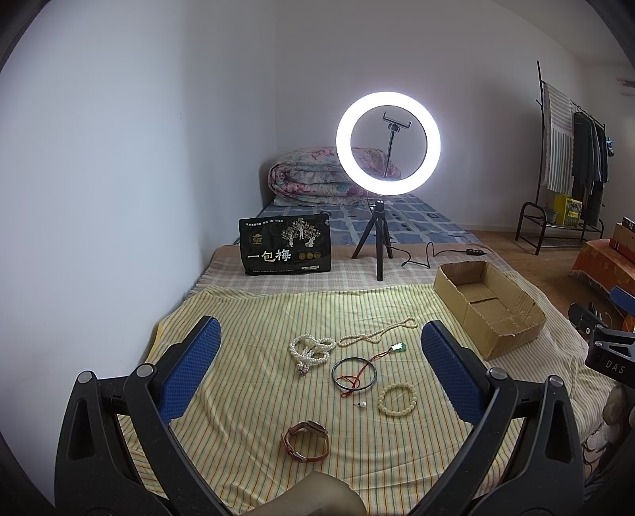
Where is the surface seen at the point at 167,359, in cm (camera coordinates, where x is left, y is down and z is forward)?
(5.6, 4.0, 7.1)

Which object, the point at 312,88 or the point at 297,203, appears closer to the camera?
the point at 297,203

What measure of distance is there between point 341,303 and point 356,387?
21.5 cm

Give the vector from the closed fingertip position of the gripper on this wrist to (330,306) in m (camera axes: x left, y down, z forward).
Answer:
(-0.026, 0.082, 0.375)

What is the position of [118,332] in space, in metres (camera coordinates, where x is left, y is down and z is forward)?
(0.334, 0.136, 0.290)

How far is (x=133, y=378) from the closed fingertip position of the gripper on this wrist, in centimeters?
9.7

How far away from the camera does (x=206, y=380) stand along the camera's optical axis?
315 mm

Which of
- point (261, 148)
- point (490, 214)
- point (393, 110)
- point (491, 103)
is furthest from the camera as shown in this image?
point (490, 214)

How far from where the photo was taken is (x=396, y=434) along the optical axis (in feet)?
0.791

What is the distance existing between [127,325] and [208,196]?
0.463 meters

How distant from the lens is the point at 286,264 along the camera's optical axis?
24.70 inches

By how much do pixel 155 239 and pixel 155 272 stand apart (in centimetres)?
6.6

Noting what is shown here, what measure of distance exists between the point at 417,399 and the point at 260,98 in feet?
4.763

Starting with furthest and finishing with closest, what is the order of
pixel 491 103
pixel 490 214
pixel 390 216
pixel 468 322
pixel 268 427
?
pixel 490 214
pixel 491 103
pixel 390 216
pixel 468 322
pixel 268 427

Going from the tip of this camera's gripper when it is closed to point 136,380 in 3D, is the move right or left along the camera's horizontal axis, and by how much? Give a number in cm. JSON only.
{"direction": "left", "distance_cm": 6.1}

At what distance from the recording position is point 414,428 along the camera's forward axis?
9.62 inches

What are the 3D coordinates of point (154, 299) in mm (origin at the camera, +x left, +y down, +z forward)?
(334, 100, 409)

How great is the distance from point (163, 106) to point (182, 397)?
57.0 cm

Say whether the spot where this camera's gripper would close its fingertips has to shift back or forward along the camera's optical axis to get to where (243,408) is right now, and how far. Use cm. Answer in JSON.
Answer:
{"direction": "forward", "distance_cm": 15.0}

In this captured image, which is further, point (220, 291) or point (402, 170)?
point (402, 170)

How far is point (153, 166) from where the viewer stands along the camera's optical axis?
39.8 centimetres

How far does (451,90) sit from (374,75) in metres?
0.635

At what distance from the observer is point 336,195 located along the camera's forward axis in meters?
1.335

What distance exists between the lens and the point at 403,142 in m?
1.626

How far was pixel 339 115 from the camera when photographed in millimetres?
1564

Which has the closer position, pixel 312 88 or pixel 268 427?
pixel 268 427

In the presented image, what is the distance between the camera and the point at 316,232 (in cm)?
62.5
